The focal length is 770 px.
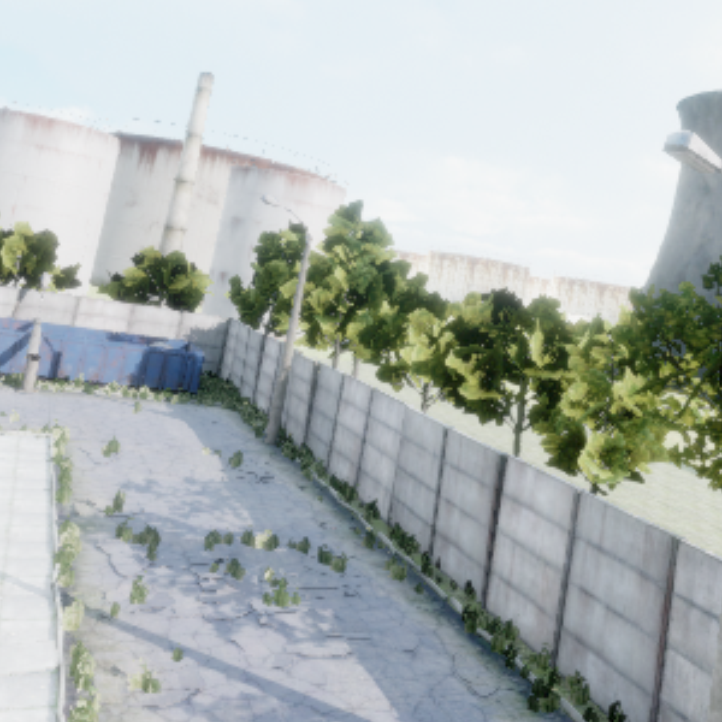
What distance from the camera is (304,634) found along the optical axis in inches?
698

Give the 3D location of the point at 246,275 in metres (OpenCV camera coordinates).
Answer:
(-11.68, -9.44, 80.35)

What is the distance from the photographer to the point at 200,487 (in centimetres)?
2663

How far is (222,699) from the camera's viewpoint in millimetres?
14863

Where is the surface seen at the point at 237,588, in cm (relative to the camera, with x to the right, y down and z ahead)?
(-276, 490, 1932)

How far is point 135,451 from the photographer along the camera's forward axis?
29628 mm

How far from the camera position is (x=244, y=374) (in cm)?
4410

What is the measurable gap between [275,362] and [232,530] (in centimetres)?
1683

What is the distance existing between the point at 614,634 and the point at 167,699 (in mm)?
8407

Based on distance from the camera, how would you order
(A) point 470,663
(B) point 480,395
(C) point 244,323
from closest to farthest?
1. (A) point 470,663
2. (B) point 480,395
3. (C) point 244,323

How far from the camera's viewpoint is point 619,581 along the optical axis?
16306 mm

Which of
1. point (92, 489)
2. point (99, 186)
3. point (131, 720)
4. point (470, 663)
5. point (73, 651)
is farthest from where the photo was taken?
point (99, 186)

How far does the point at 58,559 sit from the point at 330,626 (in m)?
6.22

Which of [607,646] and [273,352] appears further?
[273,352]

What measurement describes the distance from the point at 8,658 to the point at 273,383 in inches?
961

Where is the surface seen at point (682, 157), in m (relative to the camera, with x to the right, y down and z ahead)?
(4.72, -2.99, 10.66)

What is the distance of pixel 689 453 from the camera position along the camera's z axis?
57.0ft

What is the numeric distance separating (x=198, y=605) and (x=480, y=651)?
614 centimetres

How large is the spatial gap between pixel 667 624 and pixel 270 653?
7545mm

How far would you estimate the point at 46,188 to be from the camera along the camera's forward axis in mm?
70789

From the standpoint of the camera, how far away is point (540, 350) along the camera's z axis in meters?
27.7

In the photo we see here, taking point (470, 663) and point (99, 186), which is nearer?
point (470, 663)
